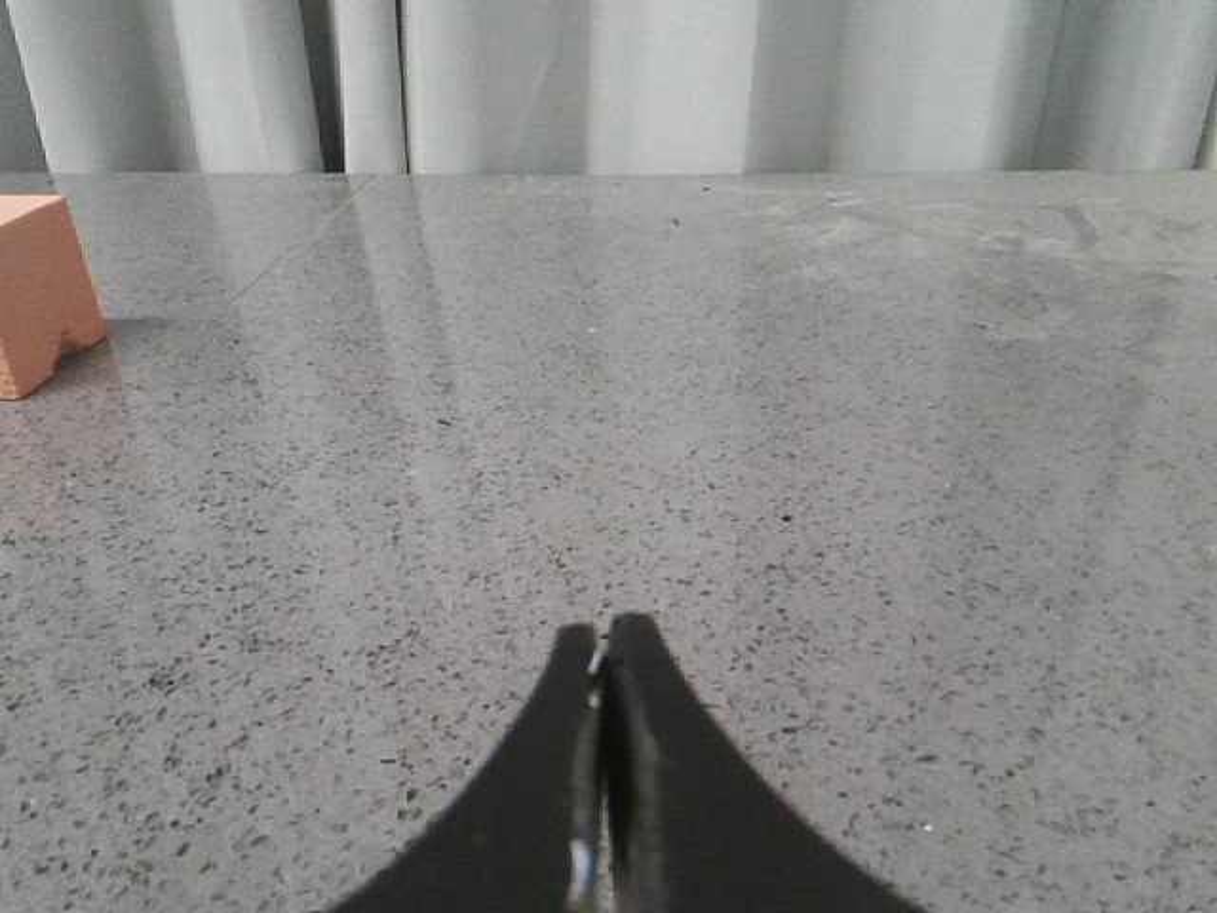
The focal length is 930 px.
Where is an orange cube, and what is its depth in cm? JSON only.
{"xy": [40, 290], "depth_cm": 35.8}
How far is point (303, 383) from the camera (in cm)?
35.9
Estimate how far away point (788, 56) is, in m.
0.609
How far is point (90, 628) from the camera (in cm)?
23.6
